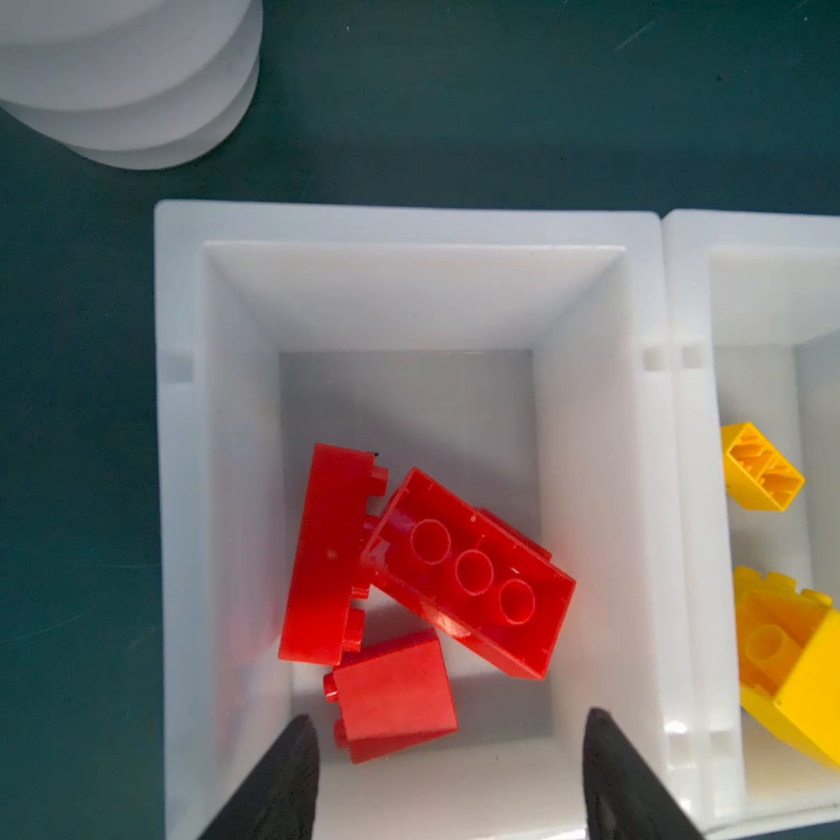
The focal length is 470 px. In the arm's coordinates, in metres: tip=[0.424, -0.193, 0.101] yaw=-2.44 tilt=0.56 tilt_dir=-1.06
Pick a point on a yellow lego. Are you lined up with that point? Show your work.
Yellow lego: at (827, 692)
Where the gripper would land: (420, 642)
Offset right in the image ≈ 0.111 m
Offset up in the image ≈ -0.007 m
Image right, in the arm's axes = (cos(yaw), sin(yaw)) = (cos(-2.44), sin(-2.44)) = (-0.764, -0.645)
Image up, in the arm's axes = (-sin(yaw), cos(yaw)) = (0.645, -0.764)
Move = offset right * image right + offset up * image up = 0.111 * (-0.764, -0.645) + (-0.007) * (0.645, -0.764) = (-0.089, -0.066) m
New position = tip + move = (0.424, -0.193) + (-0.089, -0.066) = (0.335, -0.259) m
Length of the move = sqrt((-0.089)^2 + (-0.066)^2) = 0.111 m
Lined up (within 0.02 m)? 0.111 >= 0.02, so no
